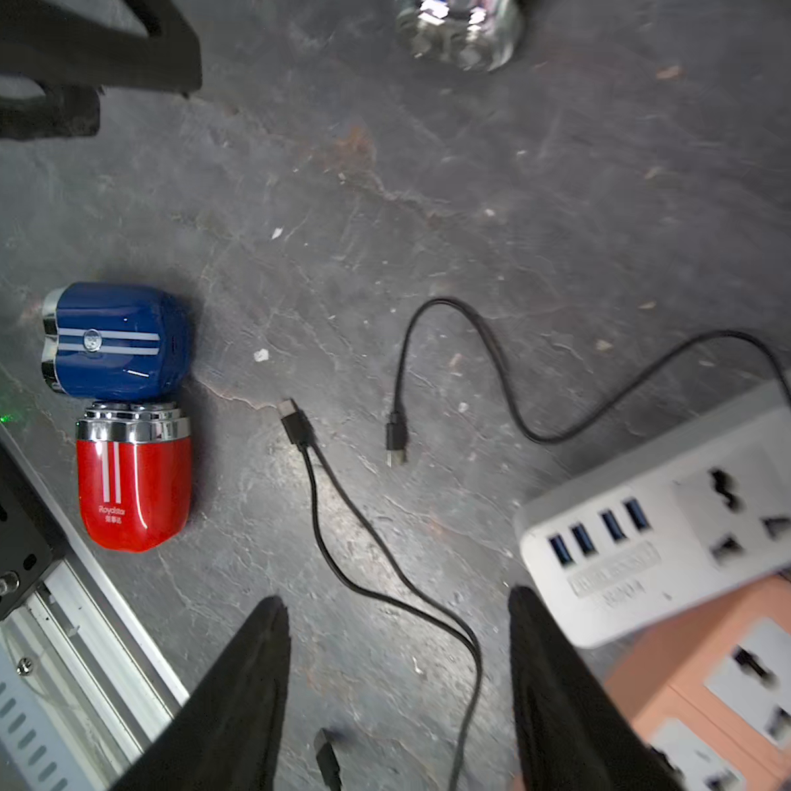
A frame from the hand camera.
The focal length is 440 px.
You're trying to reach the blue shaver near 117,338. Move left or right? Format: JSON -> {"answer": "left"}
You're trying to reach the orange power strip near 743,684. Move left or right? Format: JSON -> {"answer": "right"}
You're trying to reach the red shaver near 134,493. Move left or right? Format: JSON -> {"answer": "left"}
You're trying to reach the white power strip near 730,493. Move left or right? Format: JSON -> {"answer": "right"}
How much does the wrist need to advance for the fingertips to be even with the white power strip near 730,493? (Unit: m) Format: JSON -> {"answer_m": 0.066}
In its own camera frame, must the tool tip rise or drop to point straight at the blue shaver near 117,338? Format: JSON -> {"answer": "up"}
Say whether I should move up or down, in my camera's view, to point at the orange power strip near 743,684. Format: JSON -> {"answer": "down"}
